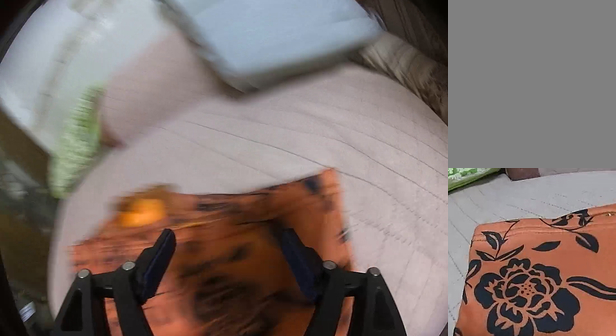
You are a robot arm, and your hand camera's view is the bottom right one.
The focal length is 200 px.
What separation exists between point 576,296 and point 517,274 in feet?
0.185

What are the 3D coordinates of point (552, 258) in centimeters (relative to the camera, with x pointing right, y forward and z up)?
(1.9, 17.8, -0.6)

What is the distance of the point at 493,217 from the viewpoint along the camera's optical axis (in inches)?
15.10

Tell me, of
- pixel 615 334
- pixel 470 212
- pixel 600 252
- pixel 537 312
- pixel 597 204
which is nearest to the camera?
pixel 615 334

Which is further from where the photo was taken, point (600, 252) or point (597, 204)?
point (597, 204)

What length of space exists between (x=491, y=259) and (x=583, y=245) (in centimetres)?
9.1

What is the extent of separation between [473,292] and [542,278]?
0.063 metres

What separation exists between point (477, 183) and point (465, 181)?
49 mm

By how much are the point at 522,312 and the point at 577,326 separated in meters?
0.043

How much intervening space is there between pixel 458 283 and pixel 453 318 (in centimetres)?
5.6

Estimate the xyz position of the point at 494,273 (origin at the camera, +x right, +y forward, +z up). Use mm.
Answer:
(-35, 180, -18)

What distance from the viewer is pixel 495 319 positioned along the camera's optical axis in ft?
0.467

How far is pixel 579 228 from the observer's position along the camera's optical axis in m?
0.207

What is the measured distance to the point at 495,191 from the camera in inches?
20.25

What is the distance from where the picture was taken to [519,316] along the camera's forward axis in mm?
139

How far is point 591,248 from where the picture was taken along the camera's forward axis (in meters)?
0.179

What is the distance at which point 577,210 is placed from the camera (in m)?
0.325

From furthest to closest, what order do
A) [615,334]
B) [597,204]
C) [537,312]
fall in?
[597,204]
[537,312]
[615,334]

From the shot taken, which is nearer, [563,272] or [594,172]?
[563,272]

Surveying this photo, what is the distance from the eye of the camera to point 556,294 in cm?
14.5

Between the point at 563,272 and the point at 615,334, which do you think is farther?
the point at 563,272

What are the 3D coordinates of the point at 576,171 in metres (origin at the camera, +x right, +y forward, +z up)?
(0.109, 0.521, 0.233)

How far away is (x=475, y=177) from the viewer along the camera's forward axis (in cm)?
54.2
